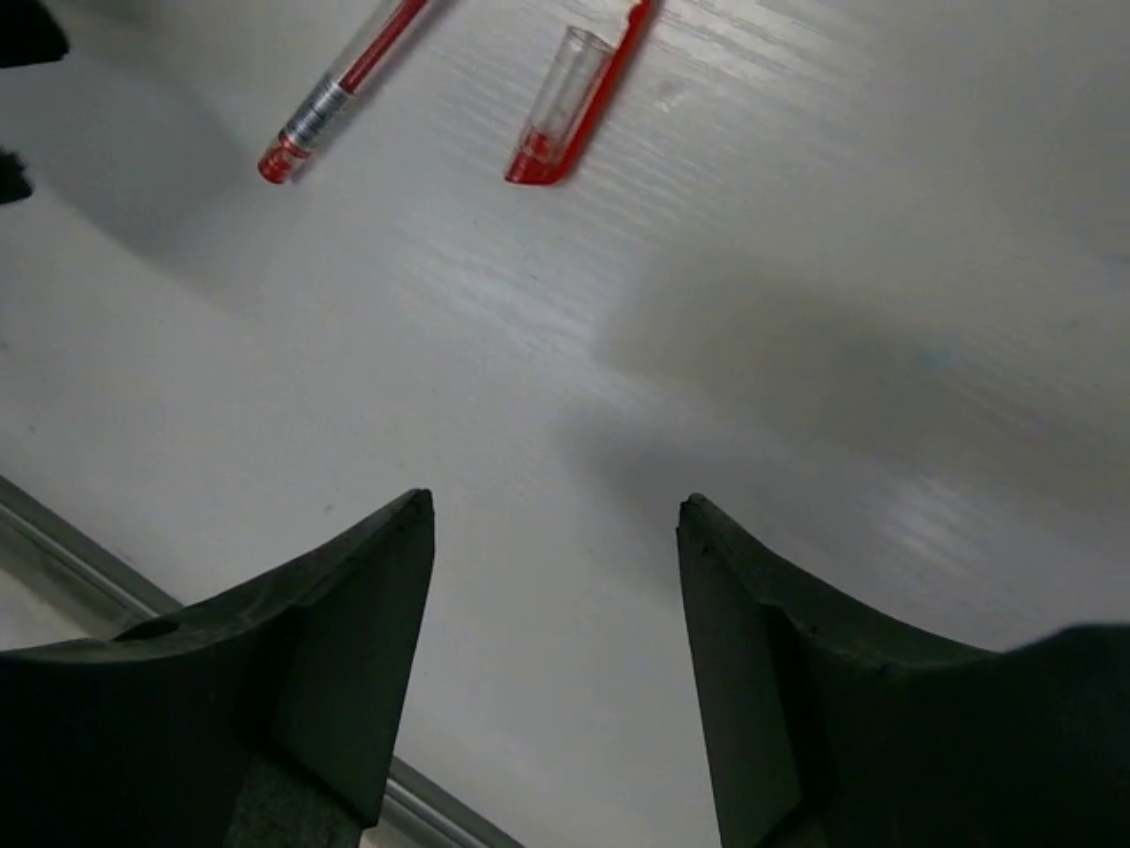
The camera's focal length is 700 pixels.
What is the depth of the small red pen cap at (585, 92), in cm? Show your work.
Actual size ≈ 1.5 cm
Edge pixels: (549, 74), (607, 104)
Apparent size = √((607 - 549)² + (104 - 74)²) = 65 px
Distance from the camera = focal length · actual size / apparent size = 700 · 1.5 / 65 = 16.2 cm
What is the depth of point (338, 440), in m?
0.227
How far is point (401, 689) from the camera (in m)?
0.124
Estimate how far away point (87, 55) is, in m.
0.201
